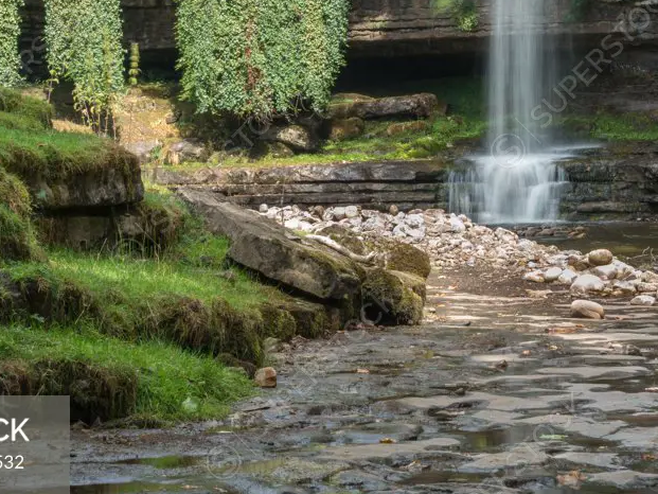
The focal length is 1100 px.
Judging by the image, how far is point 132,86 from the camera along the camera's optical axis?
27.8 meters

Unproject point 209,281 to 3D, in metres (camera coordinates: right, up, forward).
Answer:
(-1.02, -0.29, 9.30)

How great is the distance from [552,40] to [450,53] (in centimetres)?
279

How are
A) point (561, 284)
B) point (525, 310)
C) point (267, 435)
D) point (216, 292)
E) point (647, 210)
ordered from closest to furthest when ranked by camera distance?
point (267, 435) < point (216, 292) < point (525, 310) < point (561, 284) < point (647, 210)

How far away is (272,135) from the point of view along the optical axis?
26.2 m

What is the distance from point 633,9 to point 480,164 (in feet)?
22.0

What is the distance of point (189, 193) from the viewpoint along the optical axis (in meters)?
12.1

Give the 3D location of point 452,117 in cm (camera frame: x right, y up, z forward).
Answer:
(314, 329, 2776)

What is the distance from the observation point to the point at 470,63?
29.6 metres

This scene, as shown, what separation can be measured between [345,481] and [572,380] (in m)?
3.10

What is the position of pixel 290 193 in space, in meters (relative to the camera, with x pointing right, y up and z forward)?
(-0.78, 1.10, 22.41)

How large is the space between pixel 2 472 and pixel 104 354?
1608 millimetres

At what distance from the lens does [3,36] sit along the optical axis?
997 inches

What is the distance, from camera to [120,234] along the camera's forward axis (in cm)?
1007

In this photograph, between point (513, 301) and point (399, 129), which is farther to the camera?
point (399, 129)

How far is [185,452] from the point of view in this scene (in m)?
5.45

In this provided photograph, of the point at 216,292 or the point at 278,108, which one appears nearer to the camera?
the point at 216,292

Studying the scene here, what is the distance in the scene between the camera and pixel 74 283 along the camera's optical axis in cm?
744

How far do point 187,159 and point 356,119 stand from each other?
171 inches

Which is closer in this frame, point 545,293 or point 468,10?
point 545,293

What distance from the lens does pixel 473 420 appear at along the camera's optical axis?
6.20 meters

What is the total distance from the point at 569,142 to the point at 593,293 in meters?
14.6

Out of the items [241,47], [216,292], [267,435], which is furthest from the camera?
[241,47]
